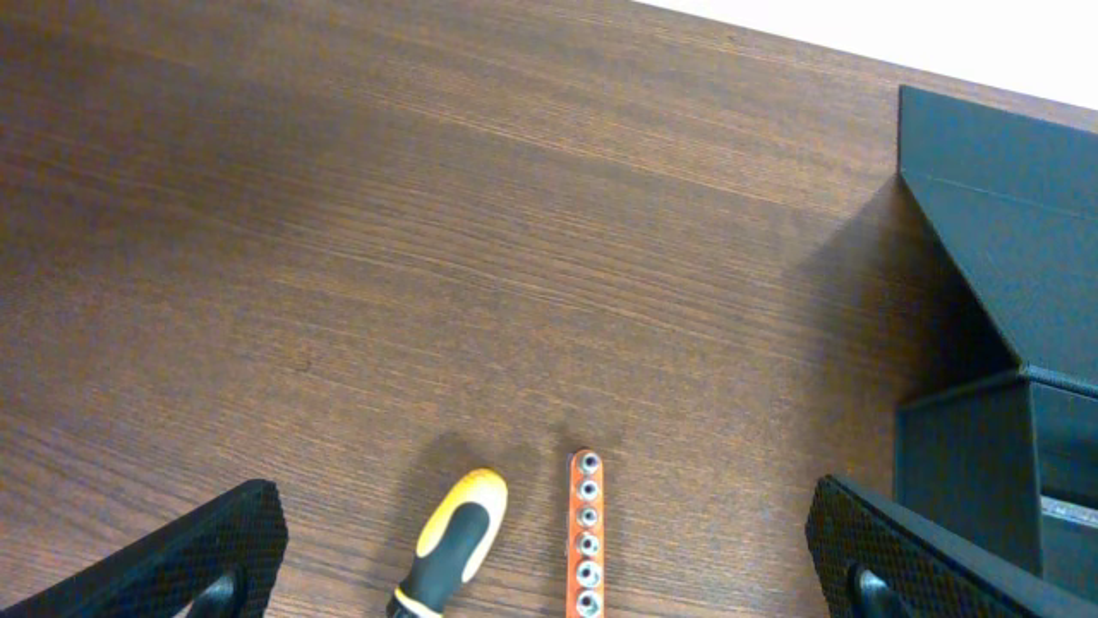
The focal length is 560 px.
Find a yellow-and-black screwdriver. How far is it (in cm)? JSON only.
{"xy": [464, 524], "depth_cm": 24.8}
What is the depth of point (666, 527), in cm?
28.3
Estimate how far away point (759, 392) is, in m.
0.313
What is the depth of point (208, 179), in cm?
33.1
